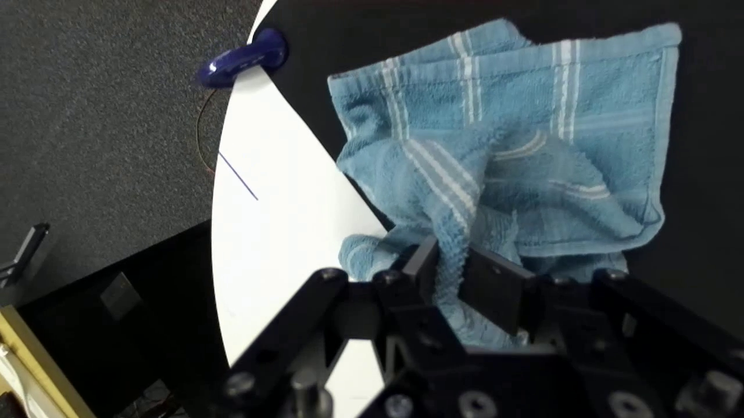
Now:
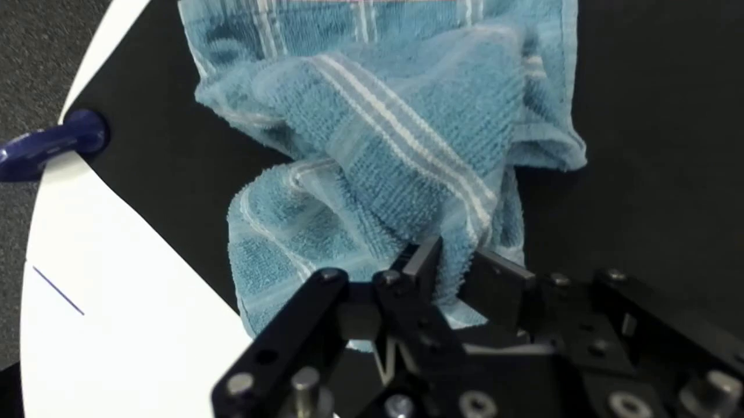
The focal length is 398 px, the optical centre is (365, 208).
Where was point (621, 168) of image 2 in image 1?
out of view
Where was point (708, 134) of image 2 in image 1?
out of view
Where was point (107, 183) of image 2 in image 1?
[283, 94]
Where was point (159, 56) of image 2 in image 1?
out of view
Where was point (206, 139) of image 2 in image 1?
[368, 60]
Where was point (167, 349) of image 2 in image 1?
[319, 235]
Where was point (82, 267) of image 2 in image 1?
[259, 163]
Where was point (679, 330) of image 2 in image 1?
on the gripper
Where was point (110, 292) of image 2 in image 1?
[279, 185]
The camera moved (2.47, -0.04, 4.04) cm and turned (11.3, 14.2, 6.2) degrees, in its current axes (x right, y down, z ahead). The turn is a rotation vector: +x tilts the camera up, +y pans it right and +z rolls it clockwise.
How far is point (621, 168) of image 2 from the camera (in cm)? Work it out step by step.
Match in image 1: out of view, so can't triangulate
Depth ≈ 23.0 cm
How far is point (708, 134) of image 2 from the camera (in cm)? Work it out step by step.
Match in image 1: out of view, so can't triangulate
Depth ≈ 22.0 cm
